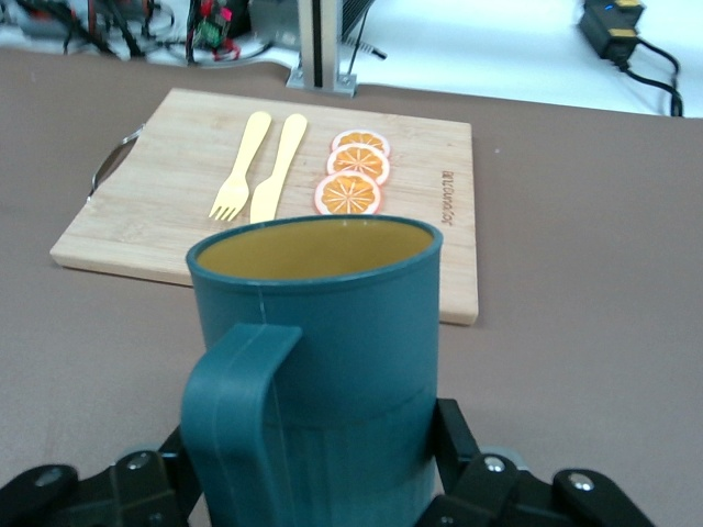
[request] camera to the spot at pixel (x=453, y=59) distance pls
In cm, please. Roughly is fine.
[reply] approximately 58 cm
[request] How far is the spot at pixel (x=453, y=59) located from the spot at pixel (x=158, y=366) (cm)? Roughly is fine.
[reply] approximately 53 cm
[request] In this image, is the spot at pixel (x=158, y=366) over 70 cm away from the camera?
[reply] no
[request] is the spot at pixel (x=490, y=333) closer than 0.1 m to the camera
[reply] no
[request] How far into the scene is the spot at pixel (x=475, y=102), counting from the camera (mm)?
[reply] approximately 506 mm
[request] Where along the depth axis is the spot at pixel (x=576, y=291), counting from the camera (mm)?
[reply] approximately 340 mm
